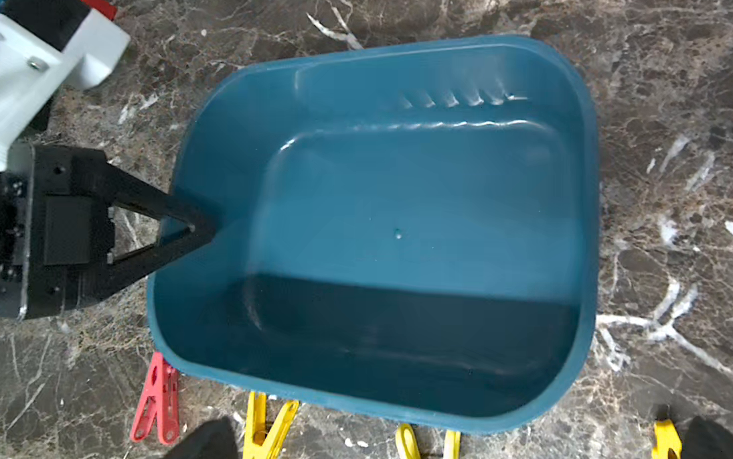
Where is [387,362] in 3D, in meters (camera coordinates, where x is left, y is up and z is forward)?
(-0.015, -0.071, 0.278)

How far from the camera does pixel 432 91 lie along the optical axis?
0.262 meters

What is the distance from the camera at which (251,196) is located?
343 mm

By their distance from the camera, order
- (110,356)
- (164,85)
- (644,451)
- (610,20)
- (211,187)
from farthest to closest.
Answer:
(164,85) > (110,356) > (211,187) > (610,20) > (644,451)

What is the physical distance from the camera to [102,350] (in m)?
0.399

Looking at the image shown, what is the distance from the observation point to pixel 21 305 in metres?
0.208

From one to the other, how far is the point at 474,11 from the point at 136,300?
32.4 cm

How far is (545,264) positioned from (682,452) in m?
0.159

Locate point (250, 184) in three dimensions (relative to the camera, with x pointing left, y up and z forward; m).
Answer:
(0.078, 0.032, 0.342)

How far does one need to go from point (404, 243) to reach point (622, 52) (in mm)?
174

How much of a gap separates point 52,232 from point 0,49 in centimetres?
12.0

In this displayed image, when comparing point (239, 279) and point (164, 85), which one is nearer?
point (239, 279)

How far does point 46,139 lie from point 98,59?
0.912 feet

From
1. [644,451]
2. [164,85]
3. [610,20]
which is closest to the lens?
[644,451]

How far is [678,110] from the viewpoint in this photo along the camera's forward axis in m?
0.222

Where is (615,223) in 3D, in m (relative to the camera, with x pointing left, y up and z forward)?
(-0.140, 0.003, 0.232)

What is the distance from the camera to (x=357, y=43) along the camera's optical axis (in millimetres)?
334

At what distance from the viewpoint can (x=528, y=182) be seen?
0.829ft

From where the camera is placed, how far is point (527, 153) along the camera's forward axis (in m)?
0.255

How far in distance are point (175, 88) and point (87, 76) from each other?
166 mm

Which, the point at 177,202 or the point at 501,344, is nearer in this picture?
the point at 501,344

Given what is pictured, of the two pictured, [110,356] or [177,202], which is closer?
[177,202]

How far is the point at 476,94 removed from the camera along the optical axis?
9.99 inches
